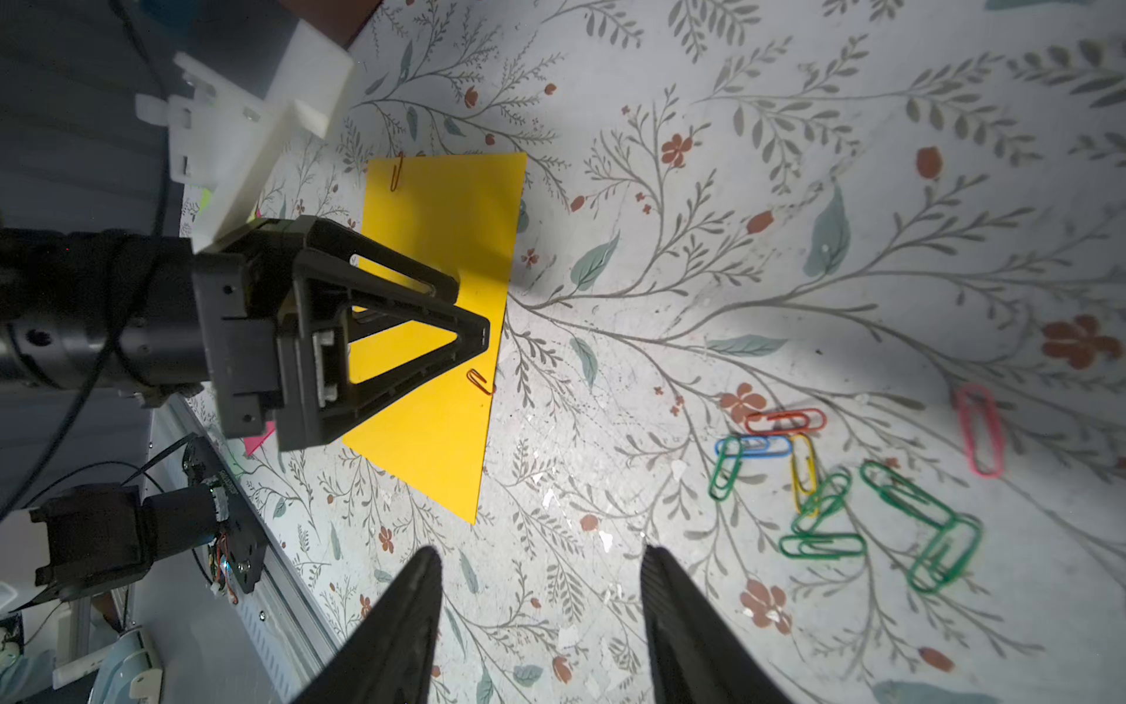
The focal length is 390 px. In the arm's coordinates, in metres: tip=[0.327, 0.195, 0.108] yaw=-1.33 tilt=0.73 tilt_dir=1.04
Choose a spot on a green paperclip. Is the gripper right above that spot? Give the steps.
Green paperclip: pixel (944, 573)
Where the gripper would land: (665, 470)
Offset right in the picture ~ 0.092 m
Offset up in the picture ~ -0.017 m
Picture right, in the arm's axes = (cos(yaw), sin(yaw)) = (cos(-1.33), sin(-1.33)) = (0.238, -0.971)
Picture up, in the arm's axes = (-sin(yaw), cos(yaw)) = (0.971, 0.238)
Move = offset right * picture right + offset up * picture up = 0.092 * (0.238, -0.971) + (-0.017) * (0.971, 0.238) = (0.005, -0.093) m
New position = tip + move = (0.327, 0.195) + (0.005, -0.093) = (0.332, 0.102) m
Length of the move = sqrt(0.005**2 + (-0.093)**2) = 0.093 m
Lined up (within 0.02 m)? 0.093 >= 0.02, so no
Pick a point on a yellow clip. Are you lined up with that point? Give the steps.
Yellow clip: pixel (803, 492)
Where the gripper would land: (665, 470)
Offset right in the picture ~ 0.054 m
Offset up in the picture ~ 0.000 m
Picture right, in the arm's axes = (cos(yaw), sin(yaw)) = (cos(-1.33), sin(-1.33)) = (0.238, -0.971)
Picture up, in the arm's axes = (-sin(yaw), cos(yaw)) = (0.971, 0.238)
Move = offset right * picture right + offset up * picture up = 0.054 * (0.238, -0.971) + 0.000 * (0.971, 0.238) = (0.013, -0.052) m
New position = tip + move = (0.327, 0.195) + (0.013, -0.052) = (0.340, 0.143) m
Length of the move = sqrt(0.013**2 + (-0.052)**2) = 0.054 m
Lined up (within 0.02 m)? 0.054 >= 0.02, so no
